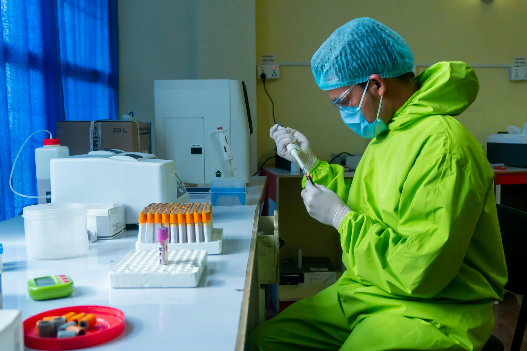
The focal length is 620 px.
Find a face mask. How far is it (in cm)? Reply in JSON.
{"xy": [360, 120], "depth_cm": 168.0}
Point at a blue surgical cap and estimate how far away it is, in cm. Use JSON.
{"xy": [360, 54], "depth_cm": 161.3}
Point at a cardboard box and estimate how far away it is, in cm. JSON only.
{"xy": [104, 135], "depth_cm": 243.3}
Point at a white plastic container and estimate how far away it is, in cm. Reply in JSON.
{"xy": [55, 230], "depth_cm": 150.0}
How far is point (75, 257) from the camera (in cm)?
152.7
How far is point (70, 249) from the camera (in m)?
1.524
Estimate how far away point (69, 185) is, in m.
1.772
